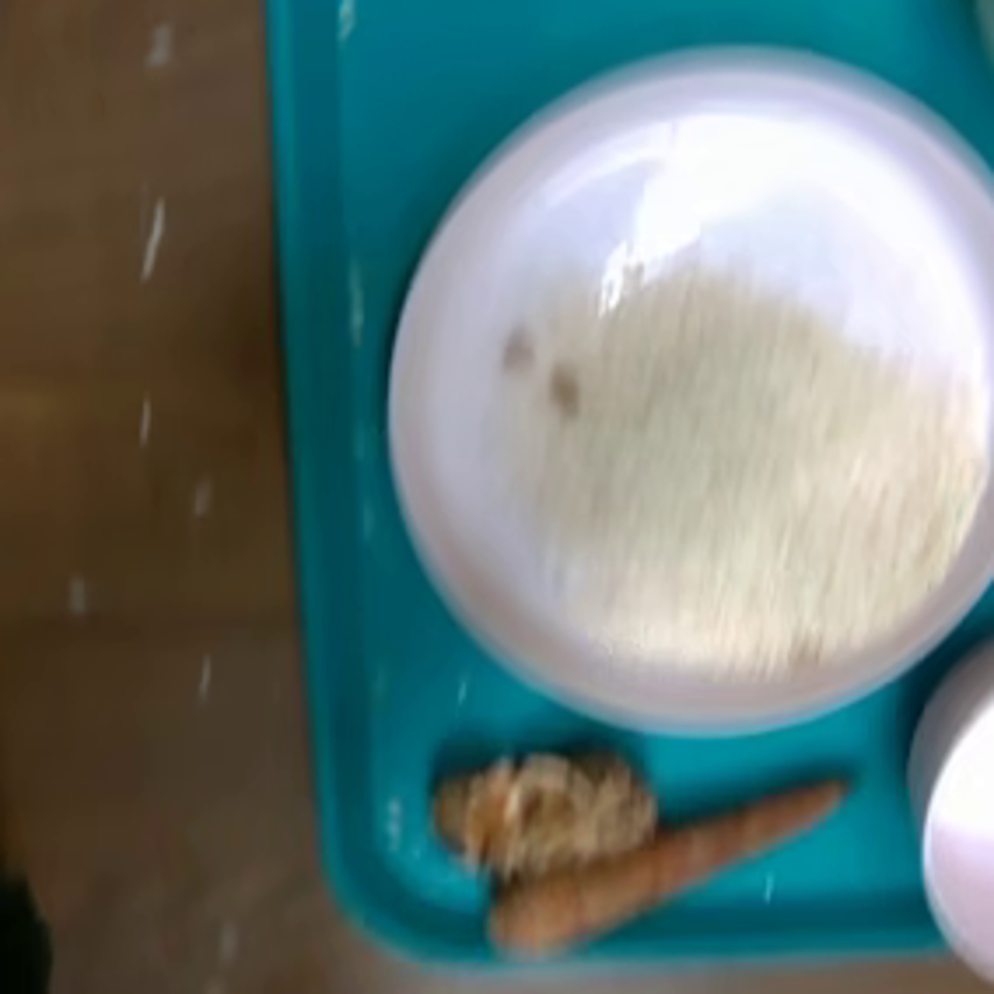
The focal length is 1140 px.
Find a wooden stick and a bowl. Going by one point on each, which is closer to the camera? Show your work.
Wooden stick: at (568, 908), depth ≈ 34.8 cm
Bowl: at (747, 159), depth ≈ 30.8 cm
Depths: 30.8 < 34.8
Closer: bowl
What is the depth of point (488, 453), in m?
0.325
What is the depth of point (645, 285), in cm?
31.8
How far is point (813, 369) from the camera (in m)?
0.327
